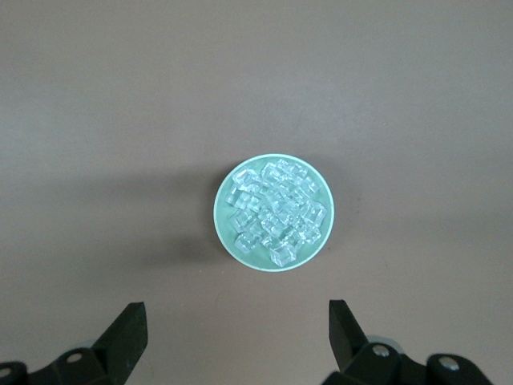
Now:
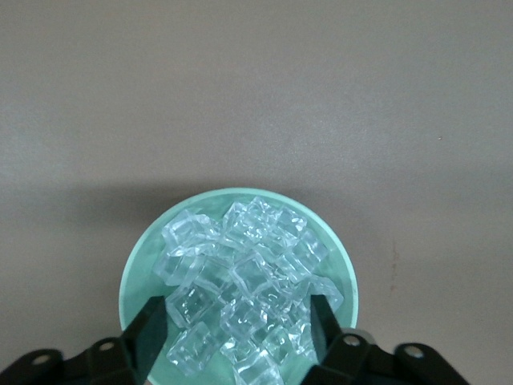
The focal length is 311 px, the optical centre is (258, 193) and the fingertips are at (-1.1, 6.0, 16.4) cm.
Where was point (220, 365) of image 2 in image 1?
[262, 252]
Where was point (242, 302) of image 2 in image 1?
[273, 217]
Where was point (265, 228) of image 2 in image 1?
[286, 174]
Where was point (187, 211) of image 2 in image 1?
[244, 167]
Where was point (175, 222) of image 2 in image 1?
[238, 173]
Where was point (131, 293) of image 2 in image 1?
[218, 213]
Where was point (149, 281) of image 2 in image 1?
[225, 206]
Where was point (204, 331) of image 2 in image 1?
[254, 232]
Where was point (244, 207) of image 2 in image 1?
[274, 164]
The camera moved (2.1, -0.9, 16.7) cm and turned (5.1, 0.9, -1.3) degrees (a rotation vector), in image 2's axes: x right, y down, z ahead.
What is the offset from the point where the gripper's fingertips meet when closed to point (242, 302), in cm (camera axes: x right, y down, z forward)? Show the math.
Match in image 1: (273, 217)
Lens distortion: small
Corrected for the turn = (273, 217) rotated by (-5.1, -0.9, 1.3) degrees = (267, 245)
Parallax in y = 245 - 302 = -57 px
Pixels from centre = 245 - 193 = 52 px
Depth = (focal length * move down - pixels from centre * move ahead) / parallax = (311 * (-0.9) - 52 * 16.7) / (-57) = (-279.9 - 868.4) / (-57) = -1148.3 / (-57) = 20.1 cm
Right of the camera = (x - centre x) * depth / focal length = (242 - 258) * 20.1 / 311 = -1.0 cm
Down from the camera = (y - centre y) * depth / focal length = (302 - 193) * 20.1 / 311 = 7.0 cm
Offset = (right, down, depth) - fingertips = (-1.0, 7.0, 20.1) - (-1.1, 6.0, 16.4) = (0.1, 1.0, 3.7) cm
Between the fingers? no
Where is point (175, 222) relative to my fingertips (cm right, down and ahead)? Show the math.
Match in image 1: (238, 173)
Lens distortion: small
Corrected for the turn = (238, 173) rotated by (-5.1, -0.9, 1.3) degrees = (233, 200)
Parallax in x = 233 - 175 = 58 px
Pixels from centre = 233 - 258 = -25 px
Depth = (focal length * move right - pixels from centre * move ahead) / parallax = (311 * 2.1 - (-25) * 16.7) / 58 = (653.1 - (-417.5)) / 58 = 1070.6 / 58 = 18.5 cm
Right of the camera = (x - centre x) * depth / focal length = (175 - 258) * 18.5 / 311 = -4.9 cm
Down from the camera = (y - centre y) * depth / focal length = (222 - 193) * 18.5 / 311 = 1.7 cm
Offset = (right, down, depth) - fingertips = (-4.9, 1.7, 18.5) - (-1.1, 6.0, 16.4) = (-3.8, -4.3, 2.1) cm
Between the fingers? no
